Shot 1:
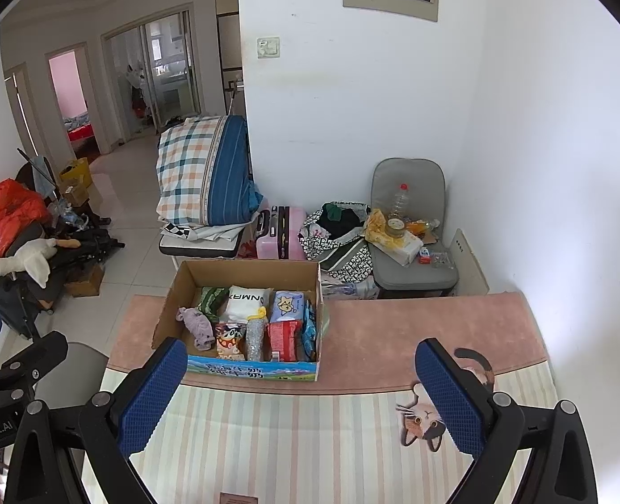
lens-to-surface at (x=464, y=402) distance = 0.07 metres
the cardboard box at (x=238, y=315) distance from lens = 0.58 metres
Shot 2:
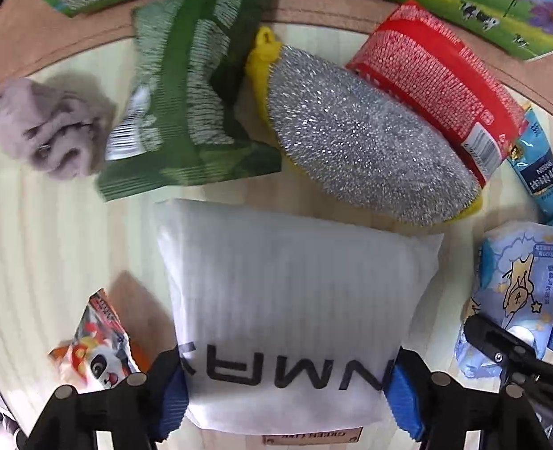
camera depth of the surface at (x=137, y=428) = 0.05 metres
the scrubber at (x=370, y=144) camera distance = 0.10 metres
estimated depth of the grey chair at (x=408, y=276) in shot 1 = 1.12 metres
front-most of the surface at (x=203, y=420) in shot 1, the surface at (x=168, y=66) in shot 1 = the surface at (x=203, y=420) in shot 1
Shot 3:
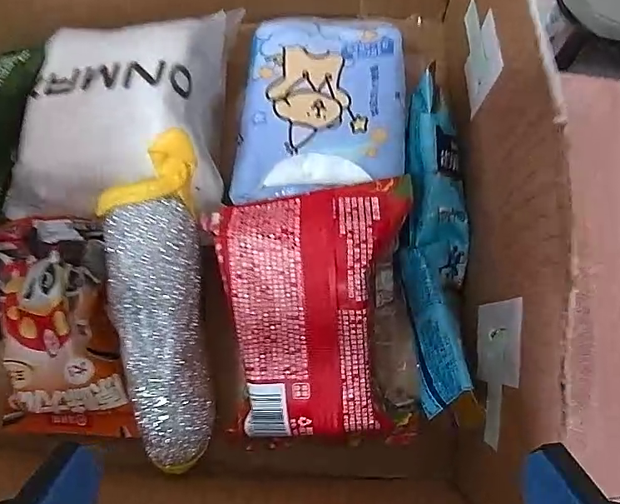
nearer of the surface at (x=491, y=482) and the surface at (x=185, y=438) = the surface at (x=491, y=482)
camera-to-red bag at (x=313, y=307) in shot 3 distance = 0.18 metres
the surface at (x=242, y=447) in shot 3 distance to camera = 0.22 metres
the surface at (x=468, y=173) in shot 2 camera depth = 0.09 metres
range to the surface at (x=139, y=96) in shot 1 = 3.55 metres
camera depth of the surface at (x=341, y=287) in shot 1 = 1.20 metres
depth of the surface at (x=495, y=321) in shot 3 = 0.18 metres
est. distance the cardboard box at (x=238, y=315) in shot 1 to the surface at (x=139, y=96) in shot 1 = 4.98 metres
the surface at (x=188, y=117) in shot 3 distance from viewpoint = 0.20 metres
